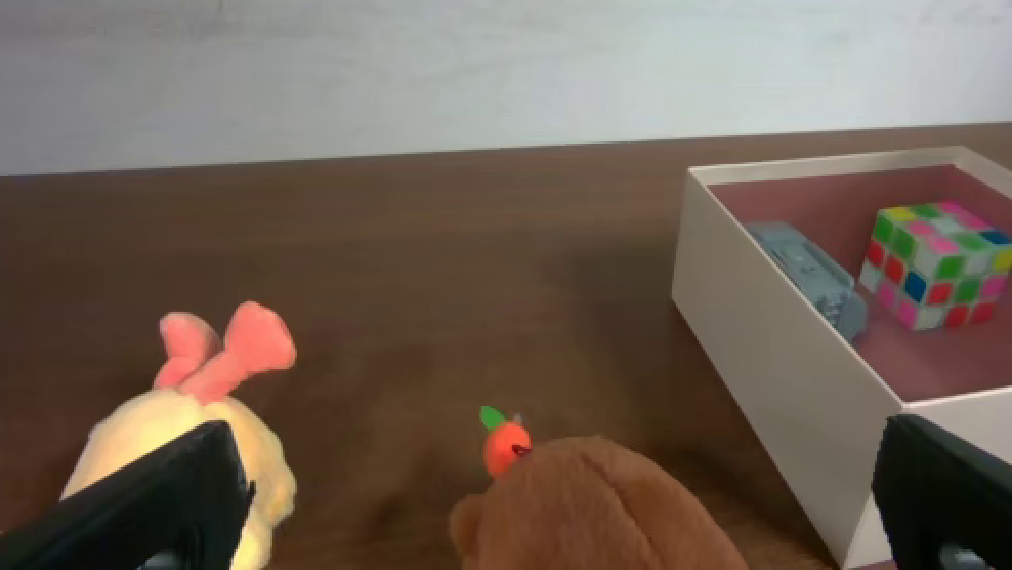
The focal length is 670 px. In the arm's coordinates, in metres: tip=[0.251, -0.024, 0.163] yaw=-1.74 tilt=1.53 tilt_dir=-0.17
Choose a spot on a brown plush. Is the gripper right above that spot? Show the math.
Brown plush: at (586, 517)
Where the gripper would land: below the image
Gap right in the image ≈ 0.008 m
Gap up in the image ≈ 0.057 m
Image right, in the arm's axes = (cos(yaw), sin(yaw)) = (cos(-1.74), sin(-1.74)) = (-0.168, -0.986)
Image up, in the arm's axes = (-sin(yaw), cos(yaw)) = (0.986, -0.168)
Move = gap right × image right + gap up × image up = 0.008 × (-0.168, -0.986) + 0.057 × (0.986, -0.168) = (0.055, -0.017) m
New position = tip + move = (0.251, -0.024) + (0.055, -0.017) = (0.306, -0.041) m
Distance to move = √(0.055² + (-0.017)²) = 0.058 m
Lined up (within 0.02 m)? 0.058 ≥ 0.02, so no
